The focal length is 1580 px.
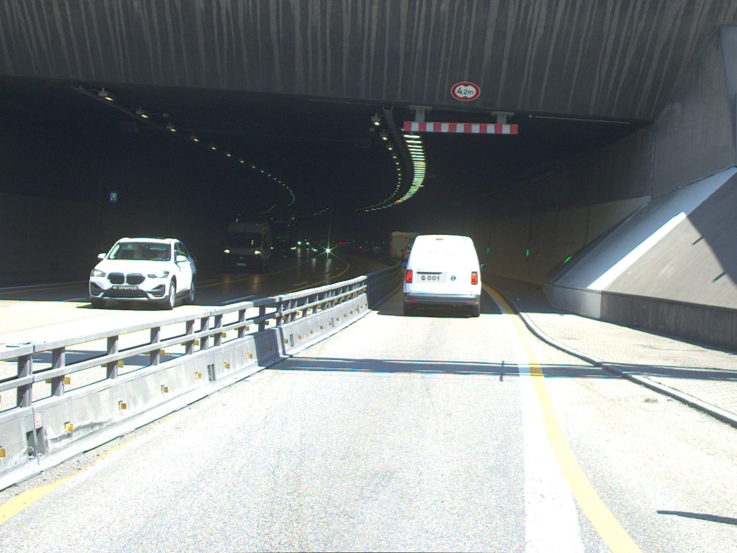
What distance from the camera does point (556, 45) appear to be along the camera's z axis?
38.4m

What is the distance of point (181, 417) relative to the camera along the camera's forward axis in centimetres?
1414

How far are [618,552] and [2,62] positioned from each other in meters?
34.5

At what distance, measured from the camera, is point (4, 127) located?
182ft

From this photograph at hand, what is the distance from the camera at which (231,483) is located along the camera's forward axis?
34.3 feet

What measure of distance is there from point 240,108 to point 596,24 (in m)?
11.7

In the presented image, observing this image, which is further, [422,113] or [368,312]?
[422,113]

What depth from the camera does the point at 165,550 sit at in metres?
8.14

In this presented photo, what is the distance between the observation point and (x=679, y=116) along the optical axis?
40.0 meters

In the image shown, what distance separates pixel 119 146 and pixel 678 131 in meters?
36.1

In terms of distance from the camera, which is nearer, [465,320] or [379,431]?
[379,431]

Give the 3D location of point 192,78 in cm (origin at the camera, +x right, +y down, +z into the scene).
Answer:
(-451, -503, 4031)

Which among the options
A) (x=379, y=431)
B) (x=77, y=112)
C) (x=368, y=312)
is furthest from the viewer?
(x=77, y=112)

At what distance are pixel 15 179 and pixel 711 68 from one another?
28.3 m

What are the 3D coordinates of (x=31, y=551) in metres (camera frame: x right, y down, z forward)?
(-1.70, 1.37, 7.94)

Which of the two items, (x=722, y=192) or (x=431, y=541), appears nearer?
(x=431, y=541)

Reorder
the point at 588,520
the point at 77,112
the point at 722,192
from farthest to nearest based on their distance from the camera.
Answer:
1. the point at 77,112
2. the point at 722,192
3. the point at 588,520

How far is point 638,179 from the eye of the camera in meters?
44.9

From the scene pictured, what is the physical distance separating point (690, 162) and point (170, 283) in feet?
43.9

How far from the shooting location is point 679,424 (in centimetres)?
1510

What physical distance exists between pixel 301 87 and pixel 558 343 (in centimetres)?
1512

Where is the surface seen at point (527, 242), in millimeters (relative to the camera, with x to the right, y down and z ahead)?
(7791, -1659, 77520)

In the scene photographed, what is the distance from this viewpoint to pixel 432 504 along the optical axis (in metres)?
9.89
